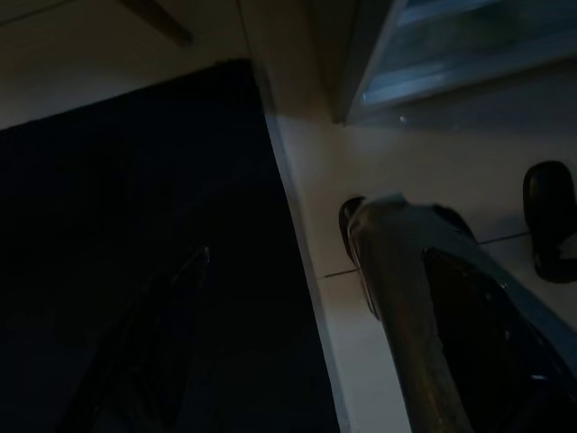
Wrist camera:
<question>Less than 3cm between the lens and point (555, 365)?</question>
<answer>No</answer>
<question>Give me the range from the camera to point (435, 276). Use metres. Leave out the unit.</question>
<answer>0.10</answer>
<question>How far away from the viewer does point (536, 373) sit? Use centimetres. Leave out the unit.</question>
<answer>7</answer>
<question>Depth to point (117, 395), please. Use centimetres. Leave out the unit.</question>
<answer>6</answer>
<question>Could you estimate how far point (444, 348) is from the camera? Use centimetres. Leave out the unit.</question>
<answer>10</answer>
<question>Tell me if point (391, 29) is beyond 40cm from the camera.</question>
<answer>No</answer>
